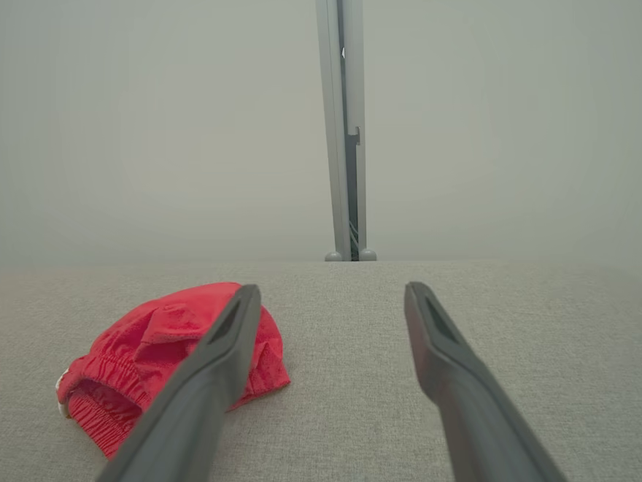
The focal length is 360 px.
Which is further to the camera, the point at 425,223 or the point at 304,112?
the point at 425,223

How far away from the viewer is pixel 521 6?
1.904 feet

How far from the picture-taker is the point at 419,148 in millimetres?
696

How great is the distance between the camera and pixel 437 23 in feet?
1.99

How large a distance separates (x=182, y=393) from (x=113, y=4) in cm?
78.8

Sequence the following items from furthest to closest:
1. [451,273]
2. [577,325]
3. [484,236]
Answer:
[484,236] > [451,273] > [577,325]

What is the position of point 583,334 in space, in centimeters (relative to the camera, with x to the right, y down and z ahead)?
(24.7, 8.8, 32.5)

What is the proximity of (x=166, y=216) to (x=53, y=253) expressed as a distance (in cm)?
32.0

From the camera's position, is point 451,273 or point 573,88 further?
point 573,88

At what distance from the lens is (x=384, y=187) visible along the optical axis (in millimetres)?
739

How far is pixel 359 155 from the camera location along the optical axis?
71.8 centimetres

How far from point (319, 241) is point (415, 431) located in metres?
0.57

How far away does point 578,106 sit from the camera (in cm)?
62.8

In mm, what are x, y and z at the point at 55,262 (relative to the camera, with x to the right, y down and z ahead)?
(-646, 53, 871)

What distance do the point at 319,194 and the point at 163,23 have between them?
15.87 inches

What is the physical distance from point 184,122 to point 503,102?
59.0cm

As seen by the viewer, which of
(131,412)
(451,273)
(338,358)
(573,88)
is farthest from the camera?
(573,88)

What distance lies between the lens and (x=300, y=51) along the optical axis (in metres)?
0.64

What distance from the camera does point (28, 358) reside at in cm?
34.4

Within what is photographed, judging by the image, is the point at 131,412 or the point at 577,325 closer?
the point at 131,412

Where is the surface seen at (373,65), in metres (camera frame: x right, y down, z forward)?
(0.092, -0.307, 0.645)

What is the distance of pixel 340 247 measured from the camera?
80.5 cm
